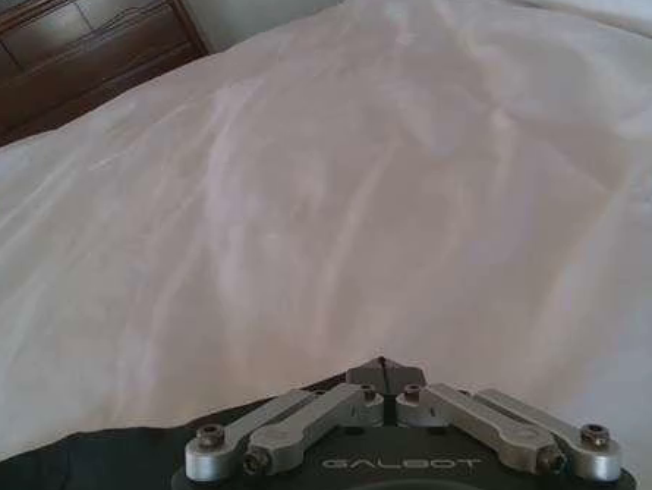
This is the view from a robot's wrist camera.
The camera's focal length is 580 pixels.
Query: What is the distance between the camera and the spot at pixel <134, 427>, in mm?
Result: approximately 327 mm
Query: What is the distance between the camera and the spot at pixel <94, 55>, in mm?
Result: approximately 2564 mm
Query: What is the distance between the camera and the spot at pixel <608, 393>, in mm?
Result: approximately 222 mm
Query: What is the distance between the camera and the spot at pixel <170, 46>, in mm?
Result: approximately 2603 mm
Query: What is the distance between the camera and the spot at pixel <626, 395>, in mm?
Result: approximately 218 mm
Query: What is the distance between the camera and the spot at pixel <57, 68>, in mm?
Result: approximately 2561 mm
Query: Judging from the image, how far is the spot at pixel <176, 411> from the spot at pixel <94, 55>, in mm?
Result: approximately 2592 mm
